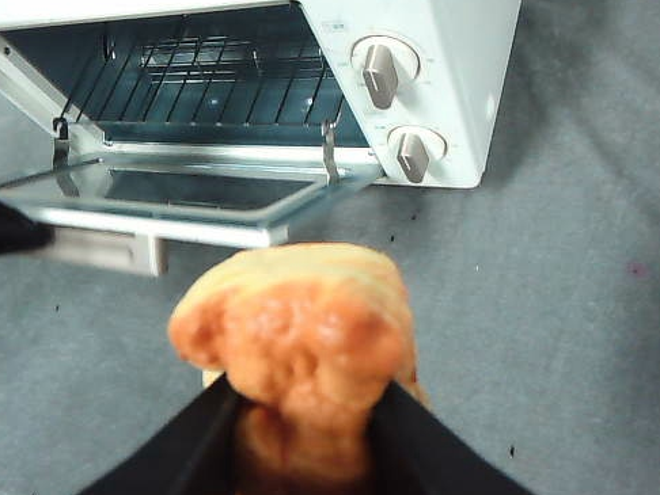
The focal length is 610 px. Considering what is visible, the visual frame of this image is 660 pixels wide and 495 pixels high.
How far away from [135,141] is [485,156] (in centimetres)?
29.9

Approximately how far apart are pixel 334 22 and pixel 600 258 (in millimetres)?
223

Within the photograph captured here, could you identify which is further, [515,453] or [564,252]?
[564,252]

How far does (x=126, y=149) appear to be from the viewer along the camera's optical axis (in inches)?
21.04

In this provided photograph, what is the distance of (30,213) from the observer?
36.8 centimetres

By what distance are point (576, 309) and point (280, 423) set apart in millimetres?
325

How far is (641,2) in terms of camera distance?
46.7 cm

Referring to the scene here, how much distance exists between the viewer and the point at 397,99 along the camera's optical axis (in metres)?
0.345

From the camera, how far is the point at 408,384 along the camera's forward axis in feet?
0.372

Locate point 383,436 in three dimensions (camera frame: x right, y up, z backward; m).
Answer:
(0.008, -0.030, -0.098)

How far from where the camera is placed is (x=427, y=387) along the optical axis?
39.3cm

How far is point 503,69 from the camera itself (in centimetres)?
43.4

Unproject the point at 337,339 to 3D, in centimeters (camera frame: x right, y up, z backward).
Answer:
(0.1, -1.4, -9.3)

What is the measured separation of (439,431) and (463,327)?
318mm

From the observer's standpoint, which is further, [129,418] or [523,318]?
[129,418]

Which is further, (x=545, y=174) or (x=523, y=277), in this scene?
(x=545, y=174)

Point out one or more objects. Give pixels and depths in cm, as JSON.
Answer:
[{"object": "bread", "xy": [296, 338], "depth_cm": 9.6}]

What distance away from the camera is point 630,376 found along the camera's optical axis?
0.357m
